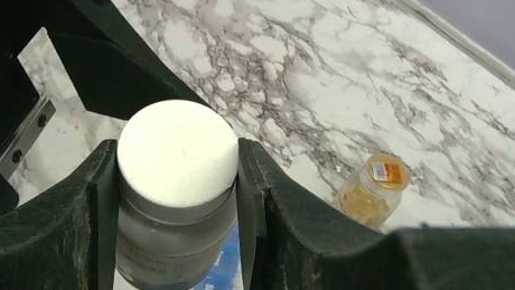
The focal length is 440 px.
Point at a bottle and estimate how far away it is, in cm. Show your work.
Pixel: (370, 196)
Edges: (353, 173), (399, 204)
Size in the image = sqrt((399 - 353)**2 + (204 - 173)**2) = 55 px
Actual size ~ 4.7 cm
Depth = focal length * actual size / size in the image = 440 * 4.7 / 55 = 37.6 cm
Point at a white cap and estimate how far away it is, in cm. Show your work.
Pixel: (178, 148)
Edges: (178, 100), (178, 222)
Size in the image = 222 - 100 = 122 px
Actual size ~ 4.0 cm
Depth = focal length * actual size / size in the image = 440 * 4.0 / 122 = 14.4 cm
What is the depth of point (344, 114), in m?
0.55
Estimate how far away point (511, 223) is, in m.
0.47
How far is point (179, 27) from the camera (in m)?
0.63
